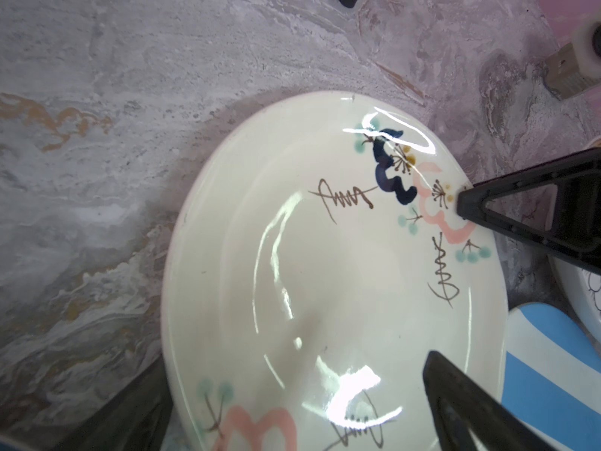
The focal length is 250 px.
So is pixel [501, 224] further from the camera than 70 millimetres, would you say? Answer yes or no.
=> Yes
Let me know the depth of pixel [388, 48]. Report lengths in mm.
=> 196 millimetres
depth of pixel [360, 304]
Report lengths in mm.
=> 139 millimetres
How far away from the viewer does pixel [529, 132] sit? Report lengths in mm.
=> 262 millimetres
